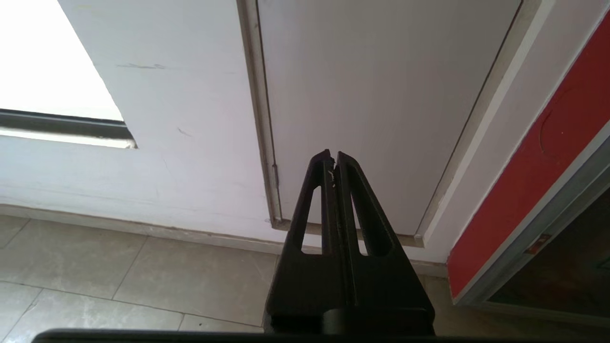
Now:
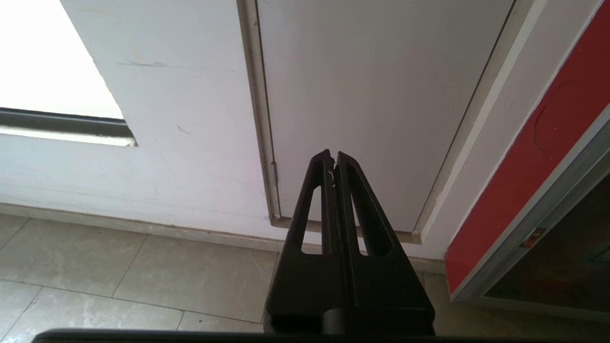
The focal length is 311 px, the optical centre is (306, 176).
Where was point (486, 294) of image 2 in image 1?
[489, 299]
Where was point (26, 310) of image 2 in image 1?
[26, 312]
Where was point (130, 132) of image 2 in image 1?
[130, 134]
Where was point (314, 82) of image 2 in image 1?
[316, 84]
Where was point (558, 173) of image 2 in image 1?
[565, 179]
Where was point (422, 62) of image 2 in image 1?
[426, 65]
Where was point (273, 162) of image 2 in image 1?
[274, 164]
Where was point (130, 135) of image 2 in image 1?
[130, 137]
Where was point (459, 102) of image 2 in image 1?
[463, 105]
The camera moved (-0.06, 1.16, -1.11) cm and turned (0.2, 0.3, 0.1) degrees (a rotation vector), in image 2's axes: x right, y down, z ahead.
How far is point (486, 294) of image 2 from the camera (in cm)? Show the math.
In image 1: (489, 299)
Lens distortion: small
Without the rotation = (489, 299) rotated by (-0.2, -0.3, -0.1) degrees = (487, 300)
Disparity in y = 300 - 294 = 6 px, too small to triangulate
Estimated depth: about 92.8 cm
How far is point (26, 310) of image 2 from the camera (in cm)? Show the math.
In image 1: (26, 312)
Lens distortion: small
Without the rotation = (26, 312) rotated by (-0.2, -0.3, -0.1) degrees = (23, 314)
Disparity in y = 314 - 310 = 4 px, too small to triangulate
Estimated depth: about 111.5 cm
